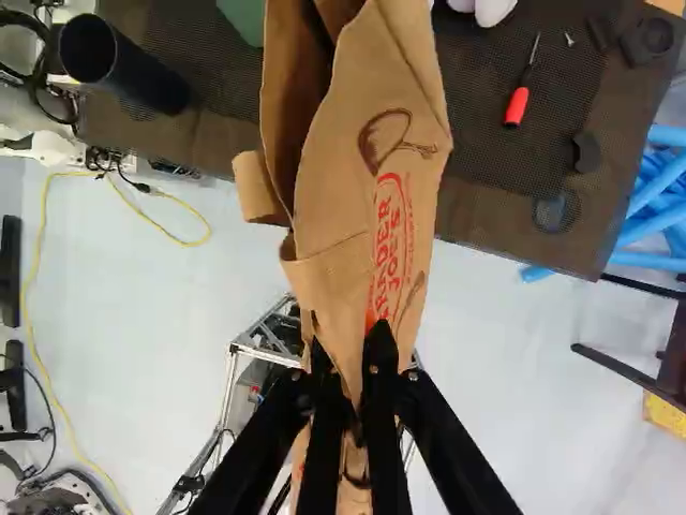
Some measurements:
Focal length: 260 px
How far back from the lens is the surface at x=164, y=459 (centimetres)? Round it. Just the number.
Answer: 141
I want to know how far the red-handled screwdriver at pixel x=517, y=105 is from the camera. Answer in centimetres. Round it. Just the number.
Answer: 44
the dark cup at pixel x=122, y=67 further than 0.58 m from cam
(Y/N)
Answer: N
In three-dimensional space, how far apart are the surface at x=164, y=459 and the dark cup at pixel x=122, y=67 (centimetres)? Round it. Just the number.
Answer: 188
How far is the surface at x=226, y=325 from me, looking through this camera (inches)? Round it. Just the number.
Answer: 50
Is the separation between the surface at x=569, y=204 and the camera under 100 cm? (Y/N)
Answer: Y
